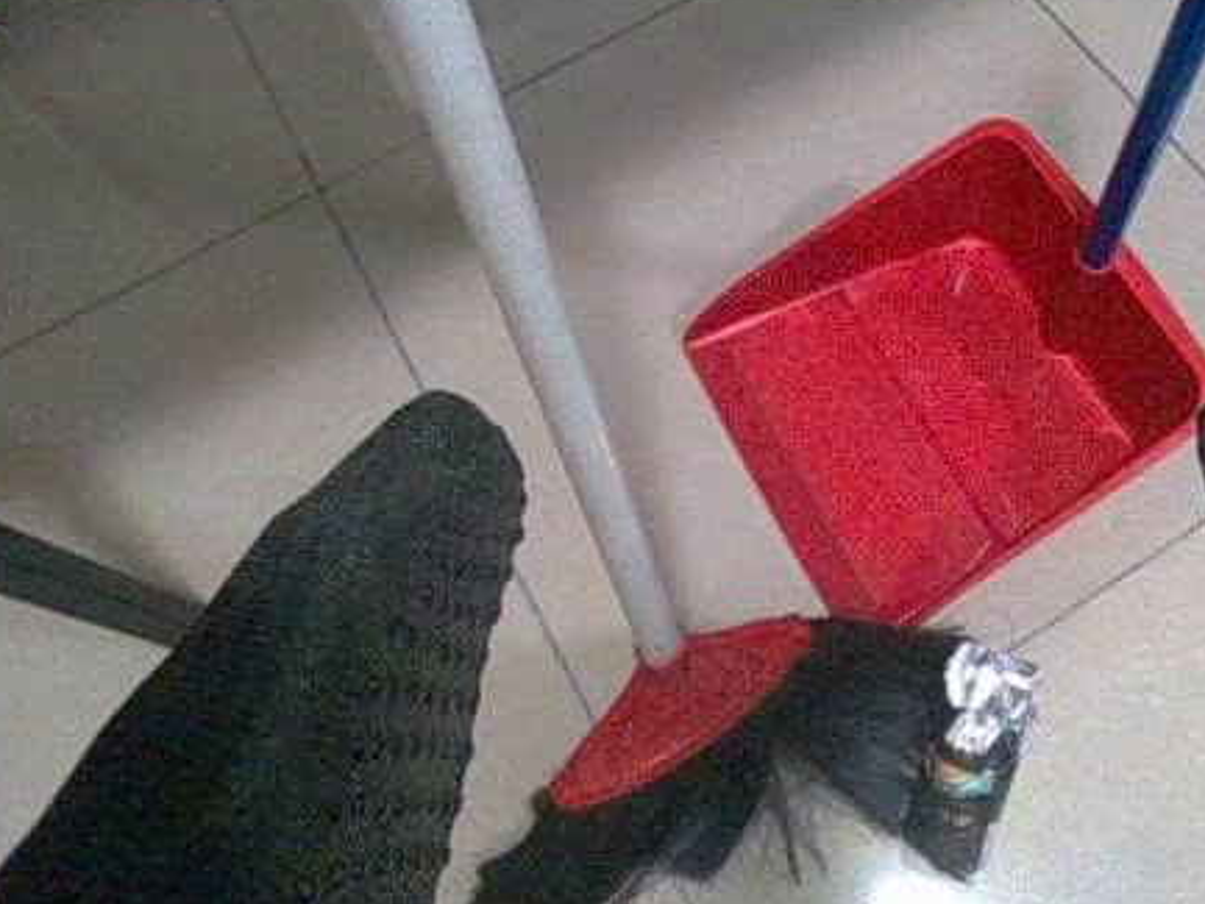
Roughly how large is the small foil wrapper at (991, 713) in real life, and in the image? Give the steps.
Actual size ≈ 5.6 cm
Edge pixels: (990, 750), (994, 653)
Apparent size = √((994 − 990)² + (750 − 653)²) = 97 px
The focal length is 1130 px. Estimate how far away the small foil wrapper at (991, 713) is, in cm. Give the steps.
Depth = focal length × actual size ÷ apparent size = 1130 × 5.6 ÷ 97 = 65.2 cm
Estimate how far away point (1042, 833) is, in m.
0.654
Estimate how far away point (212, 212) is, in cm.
85.8
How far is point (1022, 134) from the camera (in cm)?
70.5
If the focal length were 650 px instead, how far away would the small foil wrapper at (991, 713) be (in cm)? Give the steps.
Depth = focal length × actual size ÷ apparent size = 650 × 5.6 ÷ 97 = 37.5 cm
